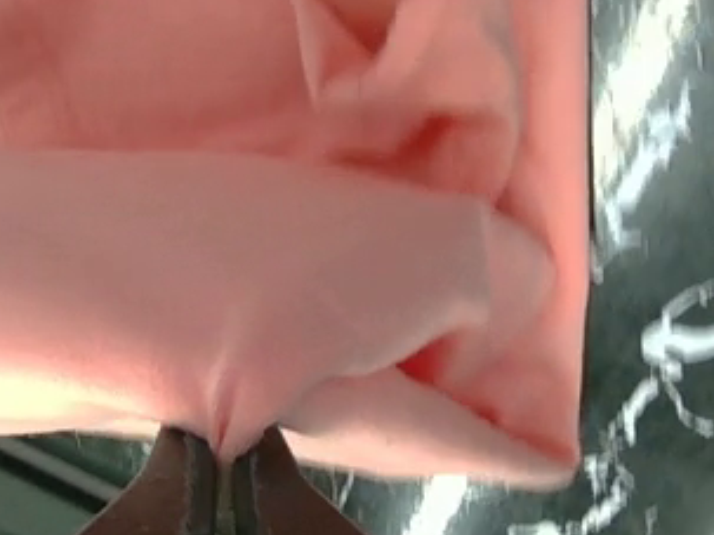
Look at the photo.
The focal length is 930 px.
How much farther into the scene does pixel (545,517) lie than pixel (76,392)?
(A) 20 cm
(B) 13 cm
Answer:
A
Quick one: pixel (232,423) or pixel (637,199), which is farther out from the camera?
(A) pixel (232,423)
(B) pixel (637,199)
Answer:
B
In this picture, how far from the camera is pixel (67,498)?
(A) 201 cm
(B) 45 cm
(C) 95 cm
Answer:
B
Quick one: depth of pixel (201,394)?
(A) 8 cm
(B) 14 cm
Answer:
B
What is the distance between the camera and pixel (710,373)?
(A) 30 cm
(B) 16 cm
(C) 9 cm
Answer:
A
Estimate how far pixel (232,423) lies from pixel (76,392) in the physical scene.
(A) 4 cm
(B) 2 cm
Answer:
A
